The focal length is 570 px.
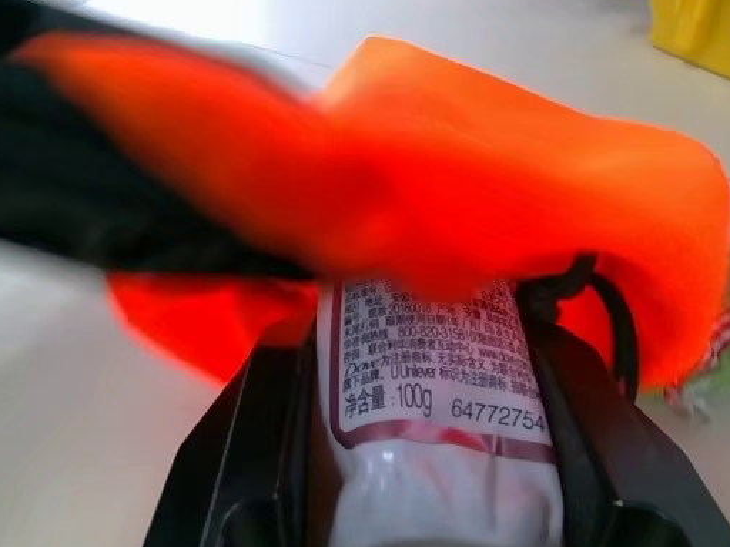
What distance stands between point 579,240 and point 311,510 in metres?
0.050

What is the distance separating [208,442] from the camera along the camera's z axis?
59 millimetres

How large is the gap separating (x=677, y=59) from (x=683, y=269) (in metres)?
0.251

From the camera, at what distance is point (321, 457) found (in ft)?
0.206

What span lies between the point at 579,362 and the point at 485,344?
0.53 inches

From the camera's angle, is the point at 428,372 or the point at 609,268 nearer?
the point at 428,372

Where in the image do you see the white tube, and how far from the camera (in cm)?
(435, 476), 5.7 cm

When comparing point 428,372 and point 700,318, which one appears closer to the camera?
point 428,372

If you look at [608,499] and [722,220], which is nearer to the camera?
[608,499]

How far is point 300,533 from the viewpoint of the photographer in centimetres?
5.9

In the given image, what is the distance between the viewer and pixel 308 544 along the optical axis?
0.198ft

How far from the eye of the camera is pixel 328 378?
0.220ft

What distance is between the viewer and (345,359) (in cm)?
6.7

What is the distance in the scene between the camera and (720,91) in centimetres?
25.7

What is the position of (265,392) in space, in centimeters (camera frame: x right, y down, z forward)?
(-1.1, 1.4, 6.5)

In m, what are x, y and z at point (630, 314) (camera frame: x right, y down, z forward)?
(0.044, 0.007, 0.093)

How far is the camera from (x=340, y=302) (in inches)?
2.90

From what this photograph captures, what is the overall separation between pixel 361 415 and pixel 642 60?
0.953 ft
